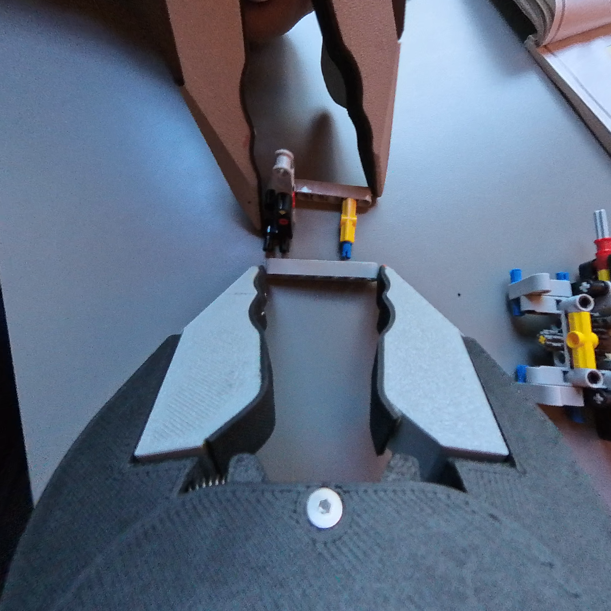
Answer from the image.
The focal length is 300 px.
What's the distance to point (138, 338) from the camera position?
147 millimeters
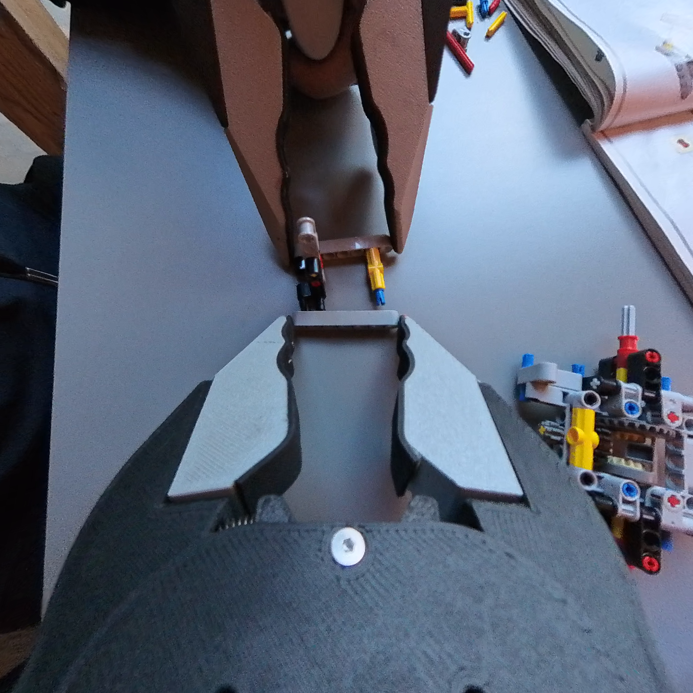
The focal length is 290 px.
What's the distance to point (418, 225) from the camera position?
173 millimeters
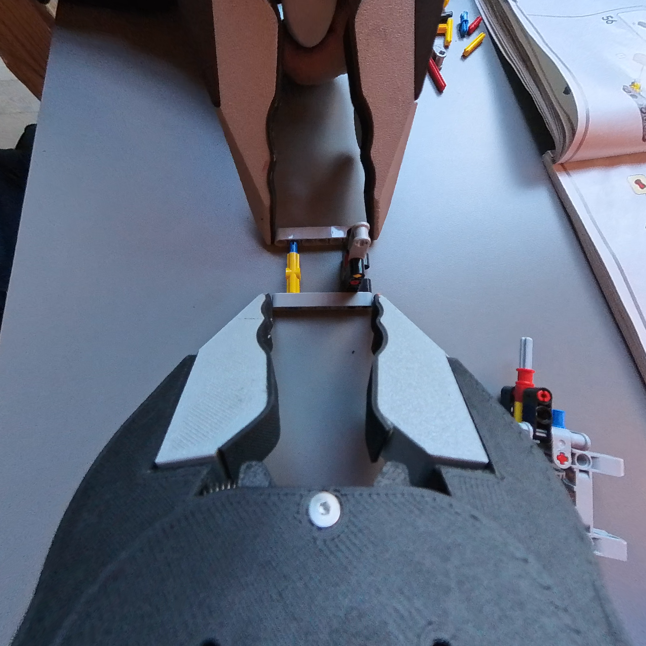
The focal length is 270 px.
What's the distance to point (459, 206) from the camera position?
171 millimeters
